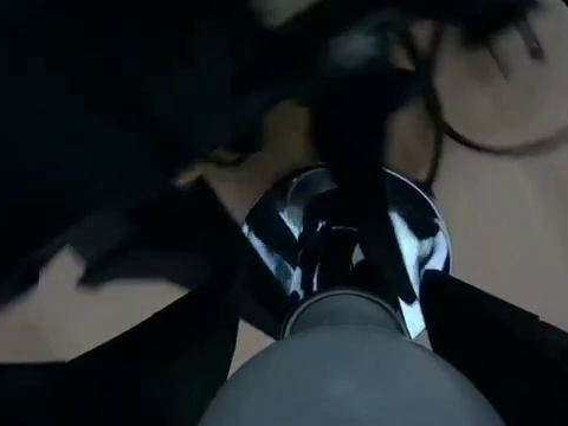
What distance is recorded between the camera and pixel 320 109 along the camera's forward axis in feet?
0.334

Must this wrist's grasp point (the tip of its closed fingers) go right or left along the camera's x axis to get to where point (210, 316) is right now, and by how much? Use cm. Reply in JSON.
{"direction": "left", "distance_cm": 2.9}

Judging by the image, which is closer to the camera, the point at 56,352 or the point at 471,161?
the point at 471,161

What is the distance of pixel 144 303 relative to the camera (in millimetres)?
207

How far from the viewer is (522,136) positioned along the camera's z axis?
172mm

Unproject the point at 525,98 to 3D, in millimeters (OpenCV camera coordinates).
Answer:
(107, -51, 167)

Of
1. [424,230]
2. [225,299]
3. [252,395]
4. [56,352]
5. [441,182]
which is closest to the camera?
[252,395]

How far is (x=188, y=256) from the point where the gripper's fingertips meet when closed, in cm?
4.4

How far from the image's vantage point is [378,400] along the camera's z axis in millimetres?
60

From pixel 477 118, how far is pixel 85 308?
21.9cm

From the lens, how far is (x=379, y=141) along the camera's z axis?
4.17 inches

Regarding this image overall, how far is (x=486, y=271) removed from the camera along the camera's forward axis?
0.192 meters

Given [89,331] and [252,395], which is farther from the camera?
[89,331]

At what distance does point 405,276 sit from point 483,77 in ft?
0.319

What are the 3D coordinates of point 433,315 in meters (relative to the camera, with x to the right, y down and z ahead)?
(0.038, 0.026, 0.098)

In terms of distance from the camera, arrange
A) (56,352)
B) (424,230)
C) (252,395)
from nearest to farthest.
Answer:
(252,395), (424,230), (56,352)

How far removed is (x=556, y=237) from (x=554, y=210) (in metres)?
0.015

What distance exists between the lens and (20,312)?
215mm

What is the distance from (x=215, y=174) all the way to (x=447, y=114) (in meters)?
0.110

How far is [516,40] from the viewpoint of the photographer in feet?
0.528

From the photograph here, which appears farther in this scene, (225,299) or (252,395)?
(225,299)

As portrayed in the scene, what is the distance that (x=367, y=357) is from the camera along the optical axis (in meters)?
0.067

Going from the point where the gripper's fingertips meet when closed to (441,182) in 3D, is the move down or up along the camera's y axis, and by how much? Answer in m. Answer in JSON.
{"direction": "up", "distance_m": 0.033}

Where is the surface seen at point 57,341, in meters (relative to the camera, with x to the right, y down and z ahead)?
(-0.127, 0.072, 0.217)

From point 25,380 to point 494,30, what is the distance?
0.192 metres

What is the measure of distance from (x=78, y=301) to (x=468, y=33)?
0.758ft

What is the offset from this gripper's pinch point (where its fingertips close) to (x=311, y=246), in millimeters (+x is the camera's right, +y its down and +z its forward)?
(-3, -6, 38)
